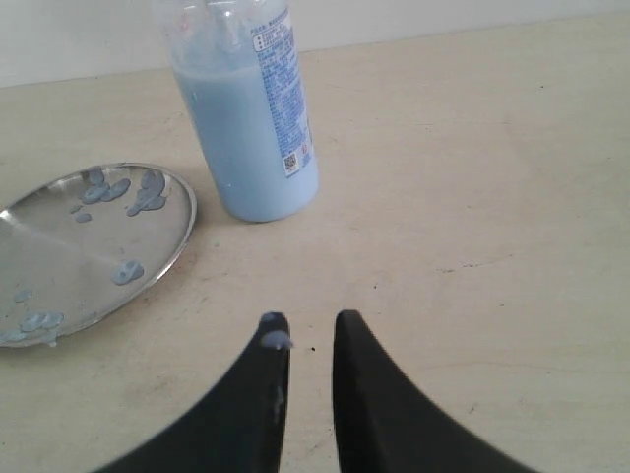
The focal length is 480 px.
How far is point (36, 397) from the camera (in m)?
0.296
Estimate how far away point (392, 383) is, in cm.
8.5
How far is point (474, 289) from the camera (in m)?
0.306
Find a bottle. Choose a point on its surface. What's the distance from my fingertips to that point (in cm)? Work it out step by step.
Where the fingertips would meet: at (311, 345), depth: about 12.0 cm
Bottle: at (252, 137), depth: about 33.8 cm
Forward = object depth - fingertip depth = 33.8 - 12.0 = 21.8 cm
Right of the fingertips: about -4.2 cm
Down from the fingertips: about -8.7 cm
Straight-line distance = sqrt(forward^2 + right^2 + down^2) = sqrt(21.8^2 + (-4.2)^2 + (-8.7)^2) = 23.8 cm
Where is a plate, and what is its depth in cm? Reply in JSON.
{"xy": [59, 255], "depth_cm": 39.2}
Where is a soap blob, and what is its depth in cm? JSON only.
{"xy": [276, 340], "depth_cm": 9.9}
